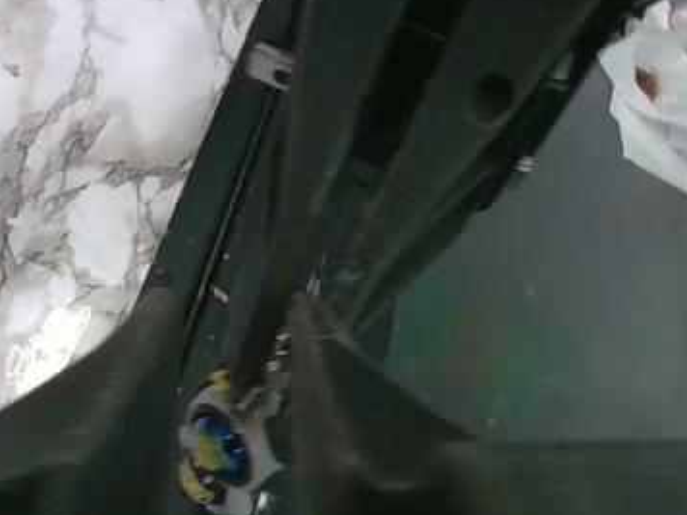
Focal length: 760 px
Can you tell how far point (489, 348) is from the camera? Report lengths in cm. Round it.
~53 cm
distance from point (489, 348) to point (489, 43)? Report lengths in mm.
~414 mm
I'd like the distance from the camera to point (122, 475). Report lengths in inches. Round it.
~4 in
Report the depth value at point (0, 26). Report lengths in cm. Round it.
~37 cm
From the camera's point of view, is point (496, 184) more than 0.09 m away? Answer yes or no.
yes
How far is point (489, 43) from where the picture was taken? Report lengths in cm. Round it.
~14 cm
